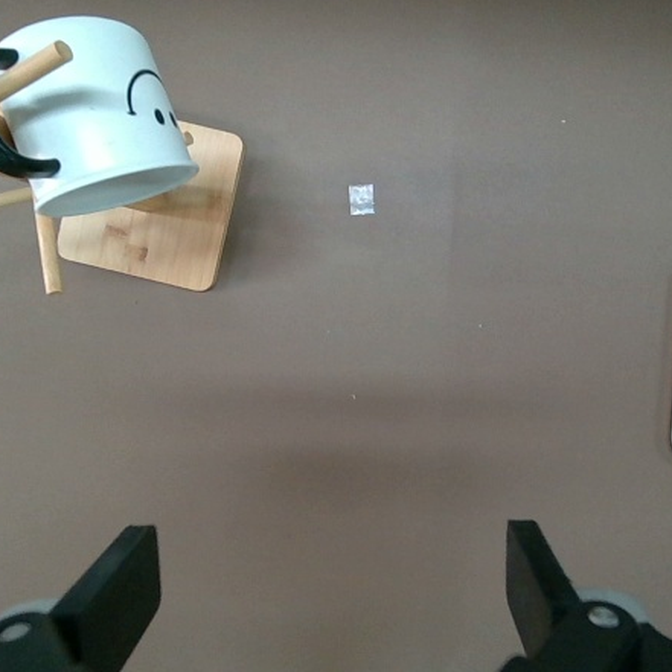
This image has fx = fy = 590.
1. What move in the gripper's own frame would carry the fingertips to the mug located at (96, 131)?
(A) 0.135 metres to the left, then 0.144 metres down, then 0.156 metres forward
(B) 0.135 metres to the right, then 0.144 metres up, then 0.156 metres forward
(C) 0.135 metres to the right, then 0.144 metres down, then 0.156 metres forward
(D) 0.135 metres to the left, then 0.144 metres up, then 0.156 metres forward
D
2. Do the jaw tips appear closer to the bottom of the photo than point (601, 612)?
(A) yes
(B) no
B
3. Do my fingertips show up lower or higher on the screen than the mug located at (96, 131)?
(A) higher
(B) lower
B
